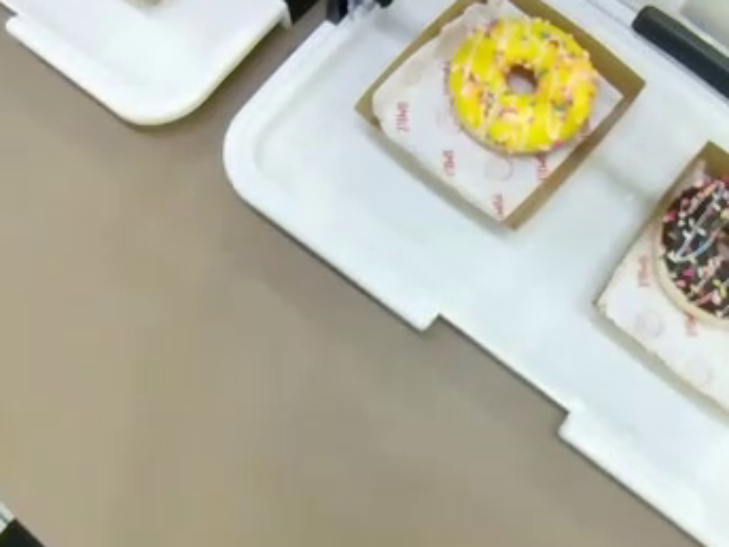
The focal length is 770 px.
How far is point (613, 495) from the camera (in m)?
0.433
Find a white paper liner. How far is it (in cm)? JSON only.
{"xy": [412, 104], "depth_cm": 46.3}
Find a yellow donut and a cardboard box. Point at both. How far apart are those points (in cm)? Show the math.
Yellow donut: at (535, 51), depth: about 45.1 cm
Cardboard box: at (619, 75), depth: about 46.2 cm
Gap in the image plane: about 5.7 cm
Depth gap = 46.2 - 45.1 = 1.1 cm
Distance = sqrt(gap in the image plane^2 + depth gap^2) = sqrt(5.7^2 + 1.1^2) = 5.8 cm
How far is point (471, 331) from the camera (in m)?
0.444
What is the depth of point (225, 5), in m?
0.471
